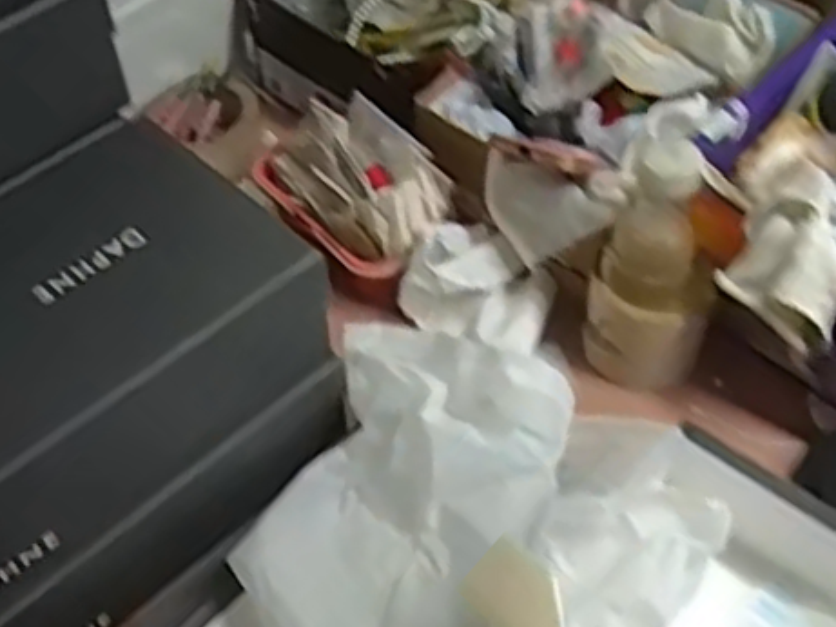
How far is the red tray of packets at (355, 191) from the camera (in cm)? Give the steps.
Edges: (310, 102), (444, 219)
Real size ≈ 14.0 cm
Size in pixels = √((444 - 310)² + (219 - 102)²) = 178 px
Focal length ≈ 1080 px
Distance = focal length × real size / size in pixels = 1080 × 14.0 / 178 = 84.9 cm
